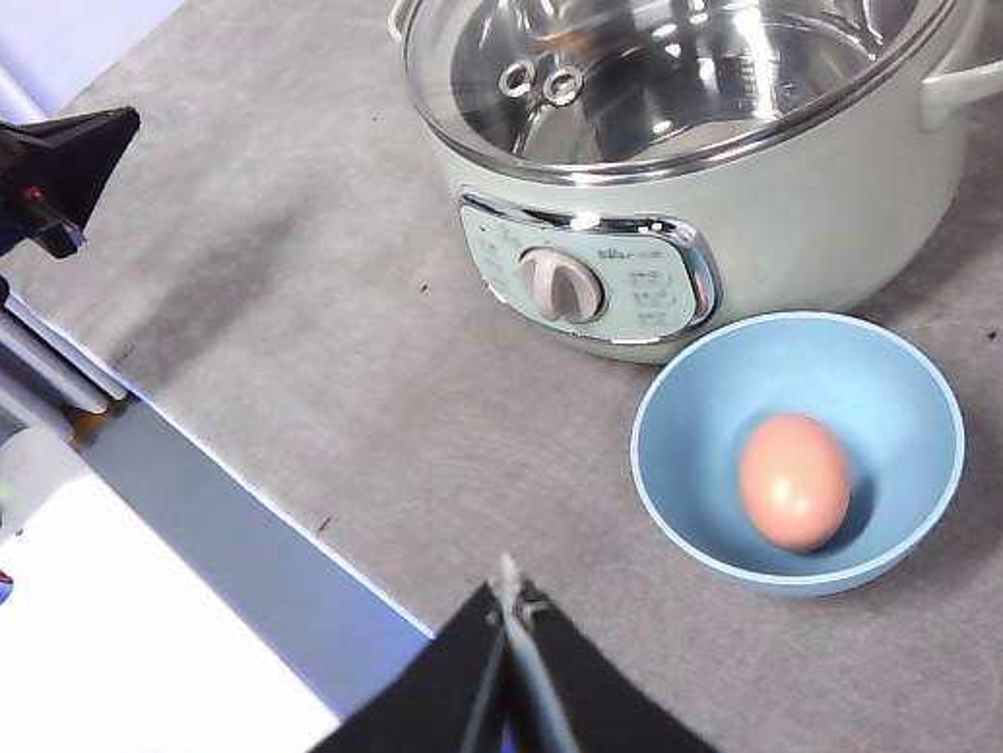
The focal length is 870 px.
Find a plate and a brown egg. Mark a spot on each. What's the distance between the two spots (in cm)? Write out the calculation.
Plate: at (670, 435), depth ≈ 37.0 cm
Brown egg: at (794, 480), depth ≈ 34.3 cm
Offset in the image plane ≈ 4.7 cm
Depth offset = 37.0 - 34.3 = 2.7 cm
Total distance = √(offset in the image plane² + depth offset²) = √(4.7² + 2.7²) = 5.4 cm
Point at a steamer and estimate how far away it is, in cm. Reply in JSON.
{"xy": [806, 200], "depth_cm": 33.2}
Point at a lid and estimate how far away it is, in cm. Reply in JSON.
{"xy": [650, 49], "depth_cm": 47.1}
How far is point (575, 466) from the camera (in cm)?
42.1
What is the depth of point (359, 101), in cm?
64.1
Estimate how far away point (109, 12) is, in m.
1.31
